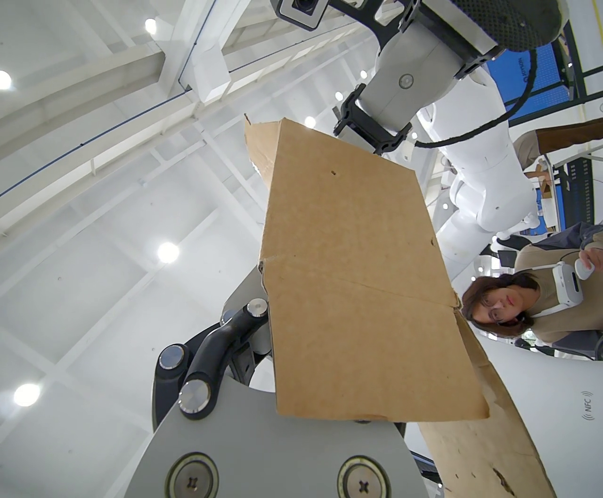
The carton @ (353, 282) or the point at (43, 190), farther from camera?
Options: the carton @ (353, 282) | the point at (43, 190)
the point at (43, 190)

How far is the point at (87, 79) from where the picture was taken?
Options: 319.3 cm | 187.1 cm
319.3 cm

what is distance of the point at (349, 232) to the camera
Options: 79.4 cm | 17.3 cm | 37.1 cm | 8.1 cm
8.1 cm

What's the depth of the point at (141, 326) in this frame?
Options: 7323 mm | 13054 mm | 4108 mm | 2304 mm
4108 mm

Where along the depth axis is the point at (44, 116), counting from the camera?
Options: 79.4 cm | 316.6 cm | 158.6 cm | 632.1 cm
316.6 cm

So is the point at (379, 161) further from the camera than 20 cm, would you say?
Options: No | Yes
No

